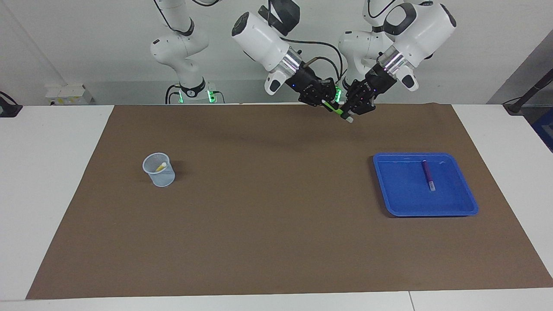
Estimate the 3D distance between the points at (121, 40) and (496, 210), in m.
2.063
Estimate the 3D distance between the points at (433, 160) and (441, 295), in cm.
50.3
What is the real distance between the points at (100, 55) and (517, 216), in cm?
227.8
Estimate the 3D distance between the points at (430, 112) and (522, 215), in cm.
52.6
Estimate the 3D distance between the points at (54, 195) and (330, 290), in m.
1.002
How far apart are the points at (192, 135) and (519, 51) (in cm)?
222.4
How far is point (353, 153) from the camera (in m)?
1.083
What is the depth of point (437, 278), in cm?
81.4
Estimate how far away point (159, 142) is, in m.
1.102
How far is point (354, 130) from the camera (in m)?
1.160
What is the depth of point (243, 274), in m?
0.814
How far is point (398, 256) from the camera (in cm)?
84.8
